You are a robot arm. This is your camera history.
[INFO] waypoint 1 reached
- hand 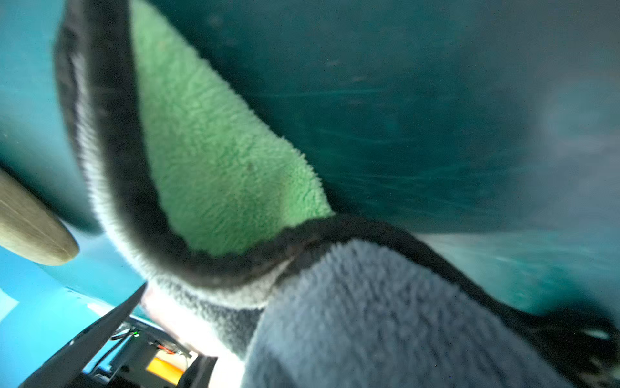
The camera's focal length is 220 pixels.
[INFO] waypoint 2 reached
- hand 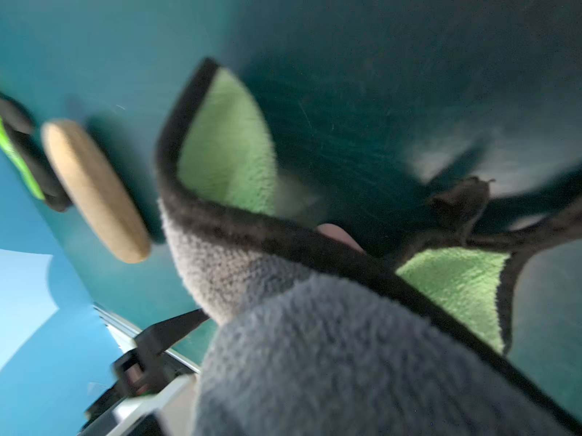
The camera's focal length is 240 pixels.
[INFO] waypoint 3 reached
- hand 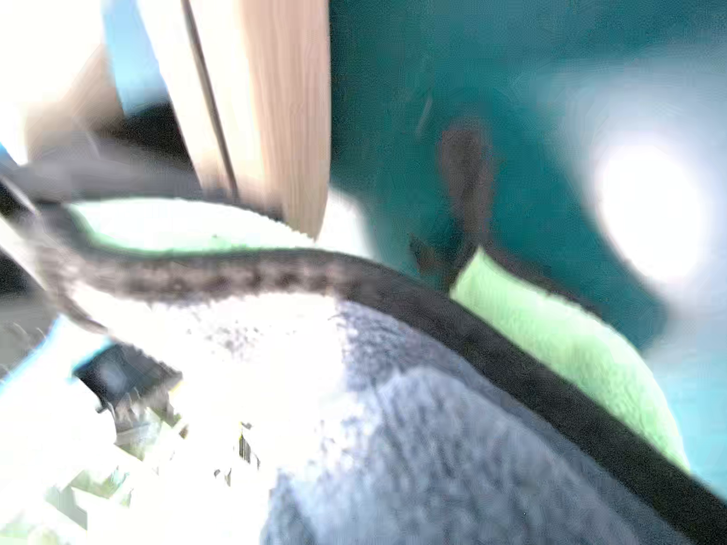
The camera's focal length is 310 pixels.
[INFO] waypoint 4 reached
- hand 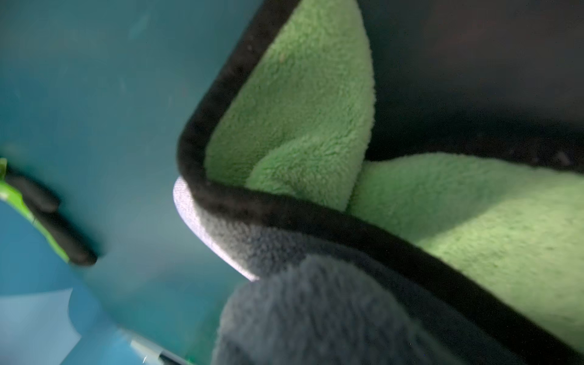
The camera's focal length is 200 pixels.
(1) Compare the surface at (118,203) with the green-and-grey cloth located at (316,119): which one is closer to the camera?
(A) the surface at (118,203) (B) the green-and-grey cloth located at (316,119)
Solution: B
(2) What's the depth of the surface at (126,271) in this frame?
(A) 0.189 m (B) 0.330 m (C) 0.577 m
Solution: B
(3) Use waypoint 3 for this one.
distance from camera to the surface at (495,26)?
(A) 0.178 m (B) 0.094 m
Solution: B
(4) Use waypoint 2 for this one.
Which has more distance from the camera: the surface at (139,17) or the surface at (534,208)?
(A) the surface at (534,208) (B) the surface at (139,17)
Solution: B
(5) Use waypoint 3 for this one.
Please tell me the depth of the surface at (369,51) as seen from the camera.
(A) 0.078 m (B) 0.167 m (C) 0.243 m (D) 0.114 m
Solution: D
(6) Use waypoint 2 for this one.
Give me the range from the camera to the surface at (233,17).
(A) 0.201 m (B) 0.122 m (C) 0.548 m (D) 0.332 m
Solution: B
